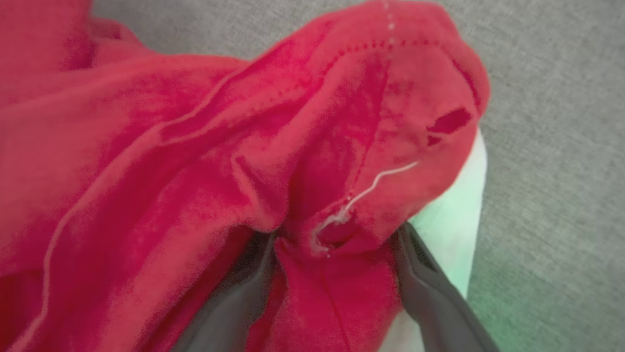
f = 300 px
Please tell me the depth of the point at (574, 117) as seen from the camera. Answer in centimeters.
About 9.8 cm from the camera.

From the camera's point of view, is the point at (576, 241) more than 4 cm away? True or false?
true

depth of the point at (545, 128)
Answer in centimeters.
Looks like 9.9 cm.

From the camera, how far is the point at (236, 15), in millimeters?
Its depth is about 122 mm.

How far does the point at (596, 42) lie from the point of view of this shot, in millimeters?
It's 102 mm away.

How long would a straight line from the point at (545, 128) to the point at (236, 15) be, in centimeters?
~12.4 cm

